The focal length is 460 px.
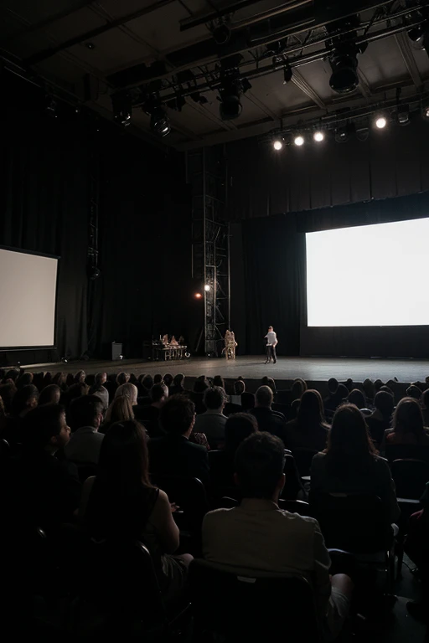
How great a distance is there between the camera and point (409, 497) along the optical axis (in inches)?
108

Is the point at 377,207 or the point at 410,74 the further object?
the point at 377,207

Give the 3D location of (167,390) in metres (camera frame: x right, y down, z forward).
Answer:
(-0.48, 0.70, 4.71)

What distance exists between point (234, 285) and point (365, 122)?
6511 millimetres

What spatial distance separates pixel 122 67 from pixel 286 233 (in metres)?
7.01

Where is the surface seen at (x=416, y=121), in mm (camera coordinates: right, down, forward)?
(5156, -5092, 11797)

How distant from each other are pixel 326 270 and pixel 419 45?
6.70 meters

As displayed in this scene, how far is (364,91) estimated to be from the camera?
38.6 ft

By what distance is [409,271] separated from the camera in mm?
12320

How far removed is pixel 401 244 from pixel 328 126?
12.2ft

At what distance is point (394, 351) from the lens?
1335cm

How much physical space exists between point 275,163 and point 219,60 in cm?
544

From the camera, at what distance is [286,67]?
29.0 ft

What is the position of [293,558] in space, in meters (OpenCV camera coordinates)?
(0.24, 0.73, 1.42)

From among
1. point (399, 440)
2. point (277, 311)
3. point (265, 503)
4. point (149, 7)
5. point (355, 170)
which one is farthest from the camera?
point (277, 311)

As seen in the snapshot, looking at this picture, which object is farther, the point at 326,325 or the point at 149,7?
the point at 326,325

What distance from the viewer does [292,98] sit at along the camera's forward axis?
12391 mm

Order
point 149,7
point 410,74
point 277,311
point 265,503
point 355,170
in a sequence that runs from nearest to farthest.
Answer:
point 265,503 < point 149,7 < point 410,74 < point 355,170 < point 277,311

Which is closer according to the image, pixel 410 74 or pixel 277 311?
pixel 410 74

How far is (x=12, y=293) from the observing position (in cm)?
1073

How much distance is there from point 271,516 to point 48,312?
36.9 ft

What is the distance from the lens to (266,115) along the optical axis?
13.4 m

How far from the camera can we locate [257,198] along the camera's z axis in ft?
47.8
